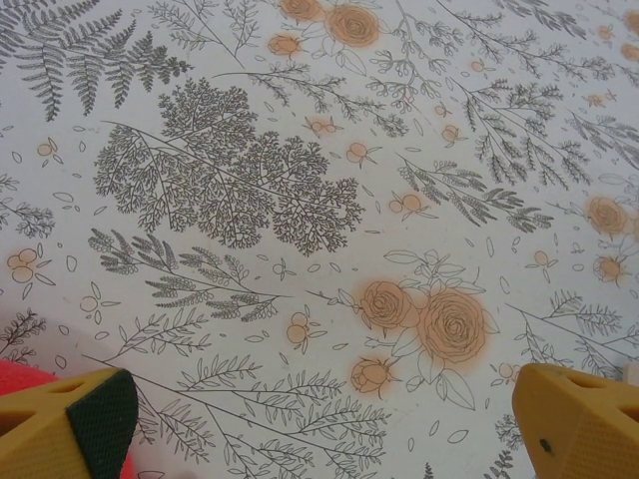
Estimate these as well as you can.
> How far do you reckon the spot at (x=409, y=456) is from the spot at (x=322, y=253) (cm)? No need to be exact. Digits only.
12
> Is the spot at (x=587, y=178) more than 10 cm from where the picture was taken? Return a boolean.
True
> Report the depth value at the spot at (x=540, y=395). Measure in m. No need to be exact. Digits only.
0.08
